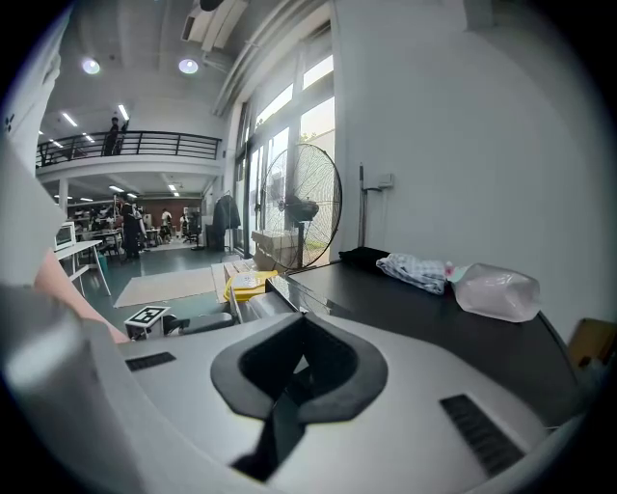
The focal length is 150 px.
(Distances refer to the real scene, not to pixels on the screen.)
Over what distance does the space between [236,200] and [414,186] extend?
452.0 centimetres

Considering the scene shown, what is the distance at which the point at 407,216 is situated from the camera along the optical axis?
71.3 centimetres

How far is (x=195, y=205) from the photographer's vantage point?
5.11 m

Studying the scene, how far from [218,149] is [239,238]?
3.91 m

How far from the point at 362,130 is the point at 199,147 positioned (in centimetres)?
633.0

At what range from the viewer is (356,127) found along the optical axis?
2.814 feet

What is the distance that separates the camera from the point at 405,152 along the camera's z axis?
66.3 cm

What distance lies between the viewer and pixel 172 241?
4571 mm

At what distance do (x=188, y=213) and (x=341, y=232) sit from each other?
6261 millimetres

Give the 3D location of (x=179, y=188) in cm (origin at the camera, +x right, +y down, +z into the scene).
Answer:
(-510.0, -212.2, 458.9)

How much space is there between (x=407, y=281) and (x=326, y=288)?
8.01 inches

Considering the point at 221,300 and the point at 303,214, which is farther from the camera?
the point at 221,300

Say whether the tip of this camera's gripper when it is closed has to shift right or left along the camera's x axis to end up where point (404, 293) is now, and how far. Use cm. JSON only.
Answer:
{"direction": "right", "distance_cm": 21.5}

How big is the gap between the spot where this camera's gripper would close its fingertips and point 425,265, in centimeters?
42.3

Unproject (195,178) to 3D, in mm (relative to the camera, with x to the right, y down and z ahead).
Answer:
(-4514, -2532, 4813)

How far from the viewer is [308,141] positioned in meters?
1.75

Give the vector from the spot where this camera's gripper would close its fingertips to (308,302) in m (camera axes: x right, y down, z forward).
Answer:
(0.010, 0.057, 0.143)

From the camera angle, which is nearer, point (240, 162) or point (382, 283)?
point (382, 283)

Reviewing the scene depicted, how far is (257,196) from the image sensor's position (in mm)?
2823

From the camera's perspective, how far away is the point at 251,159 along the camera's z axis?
3.21 meters

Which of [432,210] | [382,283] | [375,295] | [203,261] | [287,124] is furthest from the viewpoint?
[203,261]

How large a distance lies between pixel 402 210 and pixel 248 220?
3425 millimetres

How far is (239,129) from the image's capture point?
3938 millimetres

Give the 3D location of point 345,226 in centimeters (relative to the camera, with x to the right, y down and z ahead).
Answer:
(28.0, -10.6, 101.0)

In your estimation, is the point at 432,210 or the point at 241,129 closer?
the point at 432,210

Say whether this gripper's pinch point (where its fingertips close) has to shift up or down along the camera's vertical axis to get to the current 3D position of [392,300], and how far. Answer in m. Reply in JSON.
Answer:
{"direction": "down", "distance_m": 0.062}

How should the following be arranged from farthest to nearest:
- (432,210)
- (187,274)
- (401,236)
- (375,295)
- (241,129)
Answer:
(241,129) → (187,274) → (401,236) → (432,210) → (375,295)
